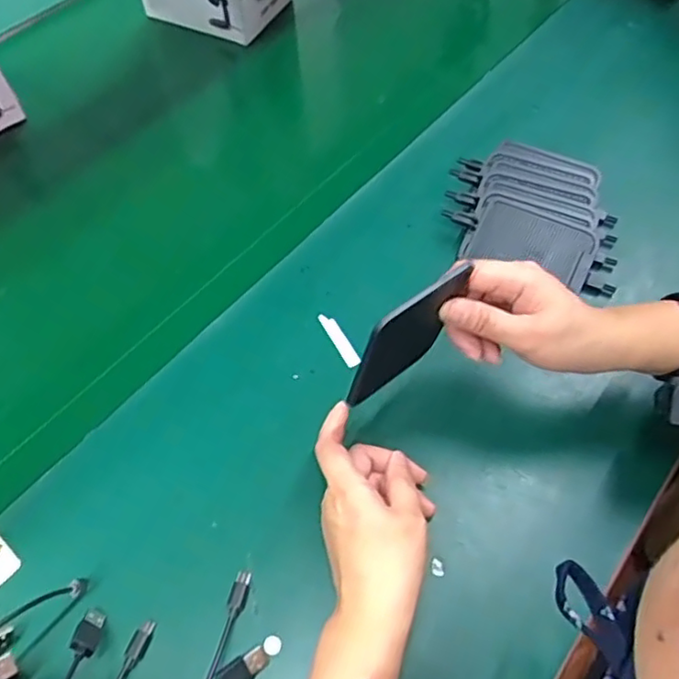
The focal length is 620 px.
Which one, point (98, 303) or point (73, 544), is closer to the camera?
point (73, 544)

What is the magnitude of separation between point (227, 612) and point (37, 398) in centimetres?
44.9

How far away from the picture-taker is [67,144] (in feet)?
2.30

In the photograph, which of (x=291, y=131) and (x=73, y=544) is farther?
(x=291, y=131)

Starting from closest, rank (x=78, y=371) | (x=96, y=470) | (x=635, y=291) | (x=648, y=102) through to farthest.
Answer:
(x=96, y=470) → (x=635, y=291) → (x=648, y=102) → (x=78, y=371)

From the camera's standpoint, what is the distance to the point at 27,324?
27.93 inches

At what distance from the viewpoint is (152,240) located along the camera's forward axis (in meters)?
0.78

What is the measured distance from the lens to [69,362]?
73.5cm

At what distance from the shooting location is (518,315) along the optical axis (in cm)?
37.8

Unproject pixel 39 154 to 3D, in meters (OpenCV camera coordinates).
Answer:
(-0.335, -0.207, 0.690)

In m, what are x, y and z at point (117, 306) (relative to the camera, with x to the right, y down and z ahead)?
(-0.272, -0.040, 0.758)

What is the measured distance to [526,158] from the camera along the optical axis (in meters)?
0.57

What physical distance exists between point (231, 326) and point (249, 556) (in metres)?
0.19

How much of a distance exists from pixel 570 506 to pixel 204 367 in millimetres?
289

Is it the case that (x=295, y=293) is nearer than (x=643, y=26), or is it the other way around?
(x=295, y=293)

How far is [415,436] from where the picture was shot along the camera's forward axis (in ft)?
1.51

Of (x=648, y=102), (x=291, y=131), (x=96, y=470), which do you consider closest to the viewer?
(x=96, y=470)

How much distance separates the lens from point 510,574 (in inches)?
15.84

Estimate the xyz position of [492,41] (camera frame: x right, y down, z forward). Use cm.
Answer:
(21.5, -41.9, 86.8)

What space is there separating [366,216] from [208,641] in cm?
37.1

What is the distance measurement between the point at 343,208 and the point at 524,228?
0.17 metres

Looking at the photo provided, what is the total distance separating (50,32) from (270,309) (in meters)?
0.60

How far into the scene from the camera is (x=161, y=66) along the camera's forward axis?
29.89 inches
